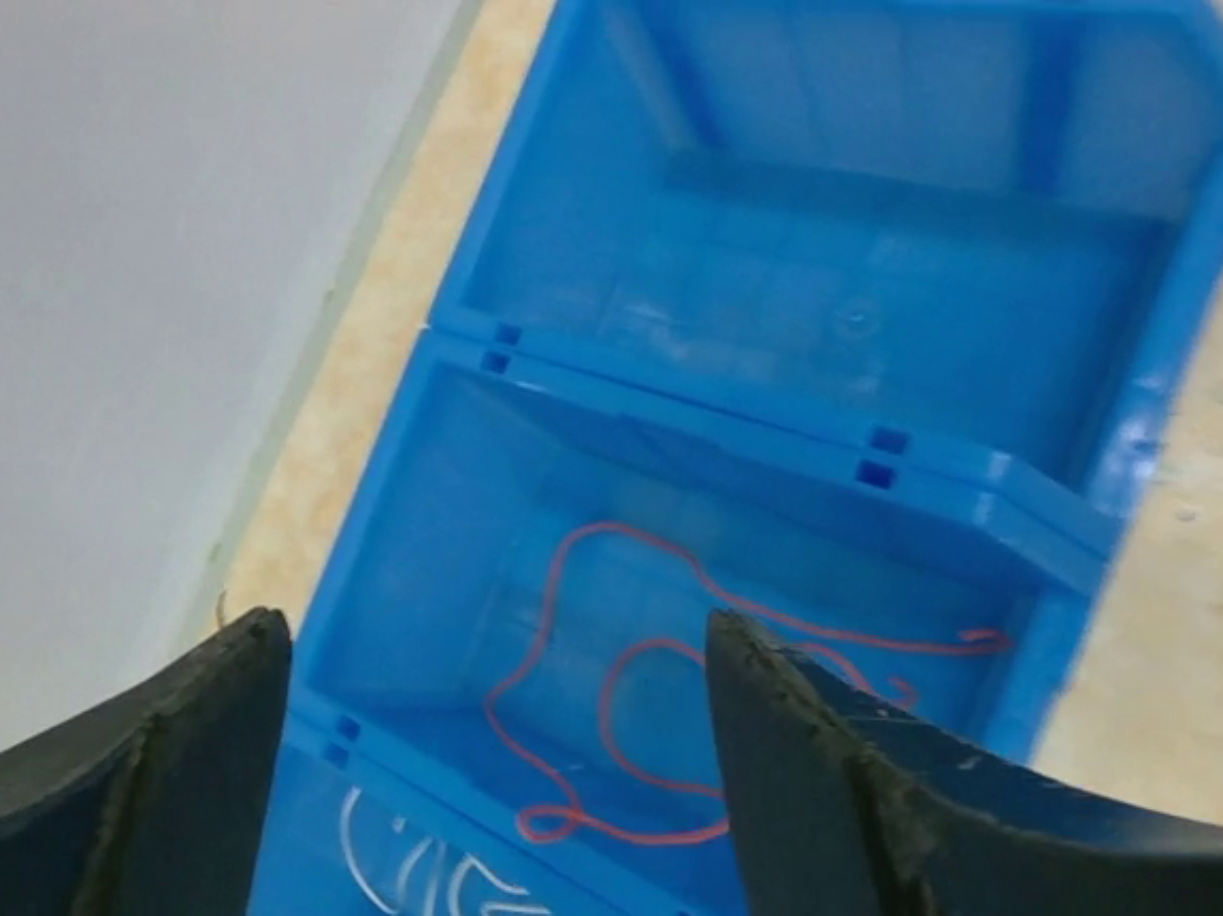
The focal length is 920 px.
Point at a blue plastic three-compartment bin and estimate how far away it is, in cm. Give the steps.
Location: (795, 431)
Edge pixels: (436, 304), (1103, 581)
Size in pixels = √((1103 − 436)² + (581 − 304)²) = 722 px
Real size ≈ 23.8 cm
Distance from the camera = focal length × real size ÷ size in pixels = 920 × 23.8 ÷ 722 = 30.3 cm
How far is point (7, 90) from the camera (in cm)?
36.9
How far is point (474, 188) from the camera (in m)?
0.492
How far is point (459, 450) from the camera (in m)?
0.372
